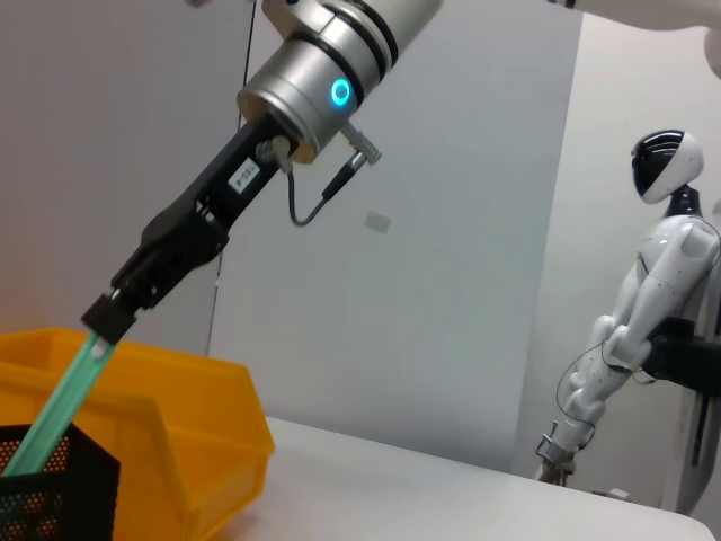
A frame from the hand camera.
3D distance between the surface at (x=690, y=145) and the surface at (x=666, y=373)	61.5cm
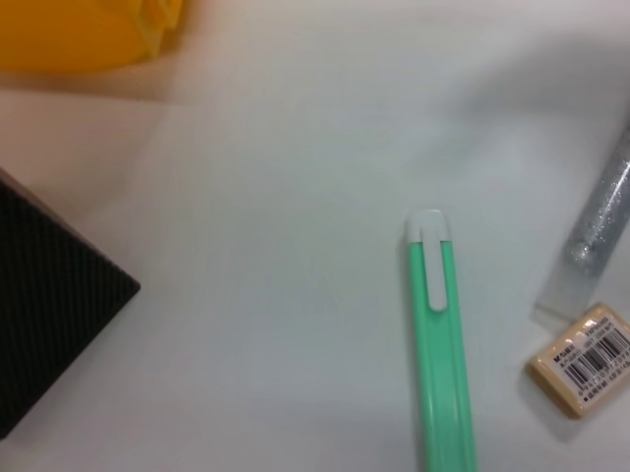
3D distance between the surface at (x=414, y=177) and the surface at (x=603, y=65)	8.9cm
